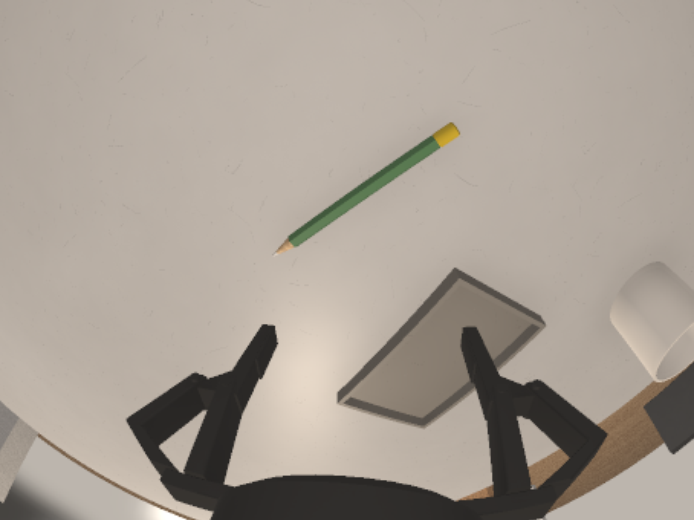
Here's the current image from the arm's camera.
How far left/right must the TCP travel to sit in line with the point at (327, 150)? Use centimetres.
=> 2.6 centimetres left
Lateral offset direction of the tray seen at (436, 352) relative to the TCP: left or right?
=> Right
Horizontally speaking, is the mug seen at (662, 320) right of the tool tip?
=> Yes
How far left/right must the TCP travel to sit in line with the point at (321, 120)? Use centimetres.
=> 2.8 centimetres left
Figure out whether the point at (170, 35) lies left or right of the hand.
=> Left
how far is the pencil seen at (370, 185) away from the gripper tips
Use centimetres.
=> 8.5 centimetres
